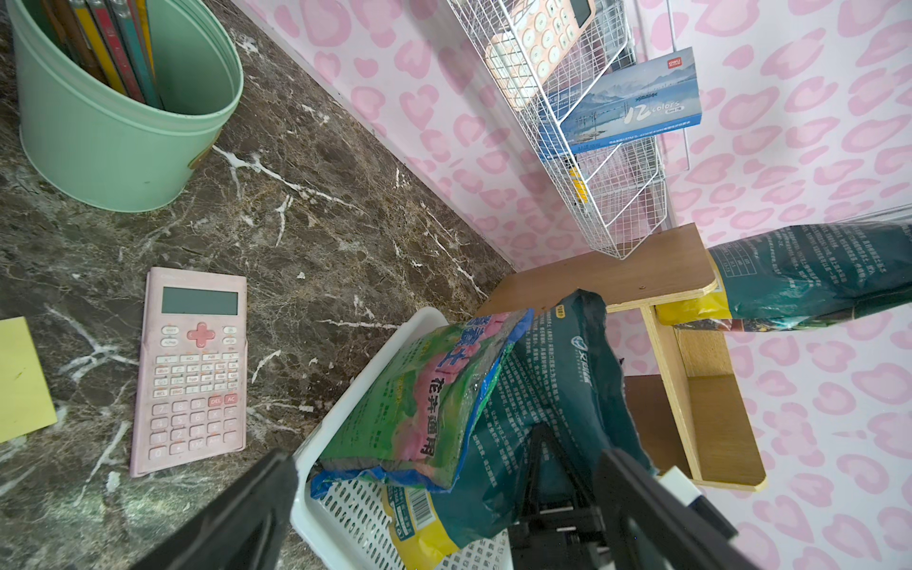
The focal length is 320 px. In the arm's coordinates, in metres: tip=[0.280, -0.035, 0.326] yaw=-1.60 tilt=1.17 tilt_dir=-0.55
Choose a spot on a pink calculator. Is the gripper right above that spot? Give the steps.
Pink calculator: at (191, 393)
Spot straight below the gripper: (178, 456)
Error right in the image ≈ -0.005 m (measured parallel to the ground, though from here the point appears right of the landing spot)
Error up in the image ≈ 0.048 m
Image right, in the arm's axes = (cos(yaw), sin(yaw)) = (cos(-1.60), sin(-1.60)) = (-0.029, -1.000)
Image up, in the arm's axes = (-sin(yaw), cos(yaw)) = (1.000, -0.029)
Move = error right × image right + error up × image up = -0.005 × (-0.029, -1.000) + 0.048 × (1.000, -0.029) = (0.048, 0.004) m
Target = tip + move = (0.280, -0.035) + (0.048, 0.004) = (0.328, -0.031) m
Length of the move = √(0.048² + 0.004²) = 0.048 m
Lined up (within 0.02 m)? 0.048 ≥ 0.02, so no
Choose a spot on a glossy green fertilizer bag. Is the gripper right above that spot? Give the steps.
Glossy green fertilizer bag: at (562, 376)
Spot straight below the gripper: (178, 456)
Error right in the image ≈ 0.190 m
Error up in the image ≈ 0.055 m
Image right, in the arm's axes = (cos(yaw), sin(yaw)) = (cos(-1.60), sin(-1.60)) = (-0.029, -1.000)
Image up, in the arm's axes = (-sin(yaw), cos(yaw)) = (1.000, -0.029)
Move = error right × image right + error up × image up = 0.190 × (-0.029, -1.000) + 0.055 × (1.000, -0.029) = (0.049, -0.192) m
Target = tip + move = (0.280, -0.035) + (0.049, -0.192) = (0.329, -0.227) m
Length of the move = √(0.049² + (-0.192)²) = 0.198 m
Lined up (within 0.02 m)? 0.198 ≥ 0.02, so no
